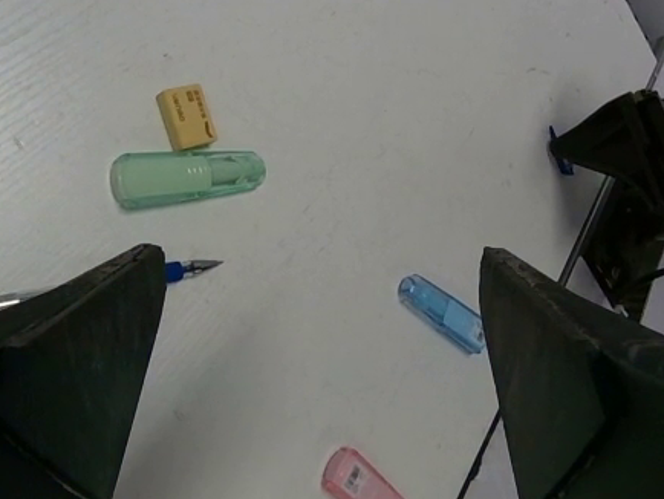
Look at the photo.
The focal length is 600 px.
The tan eraser located at (187,118): how wide? Answer: 2.5 cm
Depth to the tan eraser located at (187,118), please. Answer: 31.6 cm
Between the pink capsule located at (371,496) and the blue capsule located at (442,313), what's closest to the camera? Answer: The pink capsule
Checking: how far is the green capsule located at (187,179) from my camera right now? Answer: 31.1 cm
